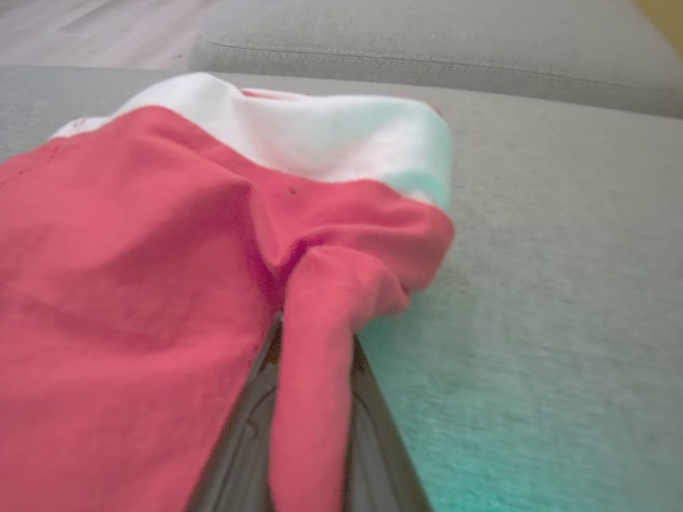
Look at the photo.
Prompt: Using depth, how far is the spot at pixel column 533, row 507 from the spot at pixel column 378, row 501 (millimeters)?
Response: 60

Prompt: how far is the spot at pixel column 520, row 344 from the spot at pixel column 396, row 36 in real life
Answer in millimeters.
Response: 393

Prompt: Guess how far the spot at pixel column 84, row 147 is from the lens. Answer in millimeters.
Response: 114

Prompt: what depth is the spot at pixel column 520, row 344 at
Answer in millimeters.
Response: 119

